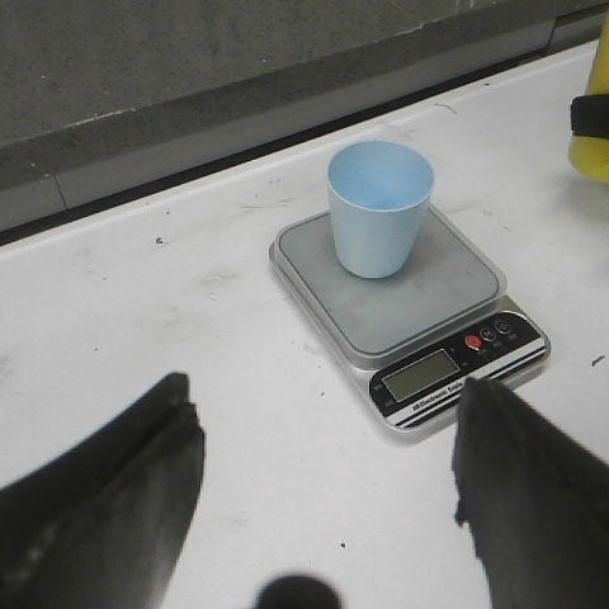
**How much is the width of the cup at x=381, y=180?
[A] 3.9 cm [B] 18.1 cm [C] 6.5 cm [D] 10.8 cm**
C

